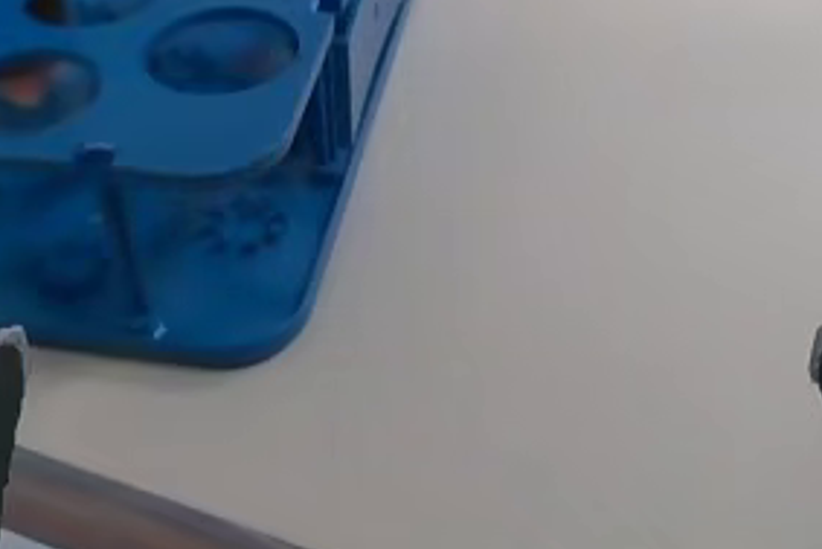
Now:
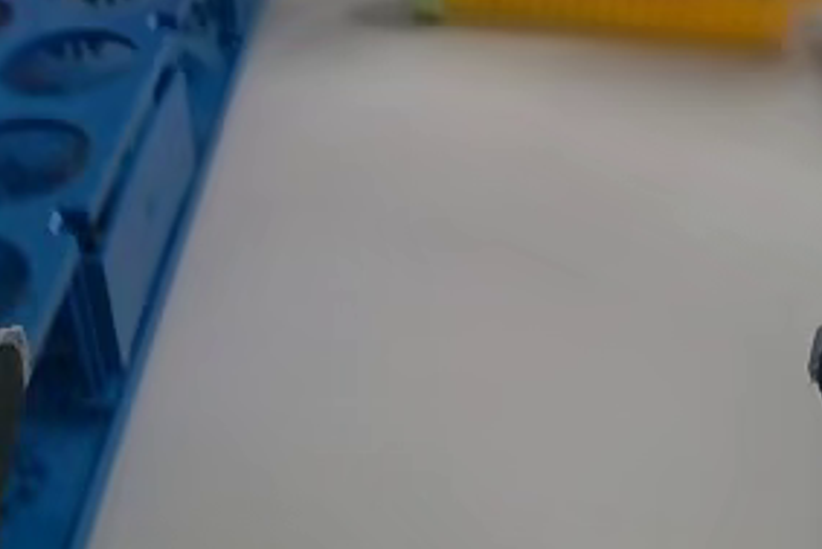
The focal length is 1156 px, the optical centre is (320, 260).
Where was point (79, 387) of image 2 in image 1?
[317, 156]
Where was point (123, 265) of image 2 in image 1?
[359, 54]
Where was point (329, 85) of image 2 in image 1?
out of view
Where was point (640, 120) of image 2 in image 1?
out of view
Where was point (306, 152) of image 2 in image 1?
out of view
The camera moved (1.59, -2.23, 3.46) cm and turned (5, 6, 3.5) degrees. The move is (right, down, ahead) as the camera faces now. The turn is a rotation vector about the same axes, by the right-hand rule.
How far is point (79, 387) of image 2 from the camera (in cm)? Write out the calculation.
Match in image 1: (317, 156)
Lens distortion: small
With the camera's turn undone = (317, 156) rotated by (-5, -6, -3.5) degrees = (192, 261)
Parallax in y = 261 - 387 = -126 px
Pixels from centre = 261 - 260 = 1 px
Depth = (focal length * move down - pixels from centre * move ahead) / parallax = (1156 * (-2.23) - 1 * 3.46) / (-126) = (-2577.88 - 3.46) / (-126) = -2581.34 / (-126) = 20.5 cm
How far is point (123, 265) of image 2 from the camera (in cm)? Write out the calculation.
Match in image 1: (359, 54)
Lens distortion: small
With the camera's turn undone = (359, 54) rotated by (-5, -6, -3.5) degrees = (229, 158)
Parallax in y = 158 - 265 = -107 px
Pixels from centre = 158 - 260 = -102 px
Depth = (focal length * move down - pixels from centre * move ahead) / parallax = (1156 * (-2.23) - (-102) * 3.46) / (-107) = (-2577.88 - (-352.92)) / (-107) = -2224.96 / (-107) = 20.8 cm
